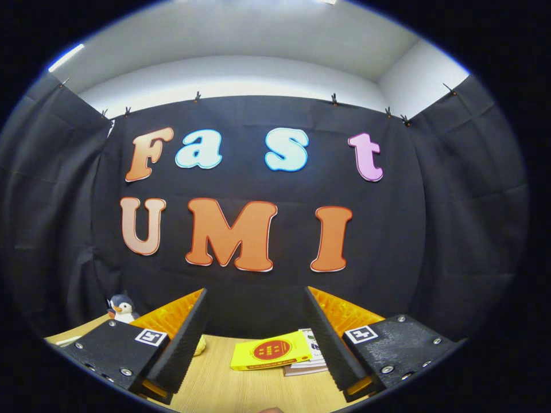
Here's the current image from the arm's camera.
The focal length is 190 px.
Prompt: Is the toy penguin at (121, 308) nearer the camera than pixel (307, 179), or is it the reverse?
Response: The toy penguin at (121, 308)

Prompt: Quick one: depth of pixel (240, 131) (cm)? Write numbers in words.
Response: Eighty-seven centimetres

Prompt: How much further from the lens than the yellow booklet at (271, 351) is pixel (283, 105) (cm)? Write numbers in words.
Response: Forty-nine centimetres

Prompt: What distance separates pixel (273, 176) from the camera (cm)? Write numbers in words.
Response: Eighty-one centimetres

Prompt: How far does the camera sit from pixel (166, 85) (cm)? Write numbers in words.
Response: One hundred fourteen centimetres

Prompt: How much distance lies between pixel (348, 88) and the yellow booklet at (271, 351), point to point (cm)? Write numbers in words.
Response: One hundred ninety-seven centimetres

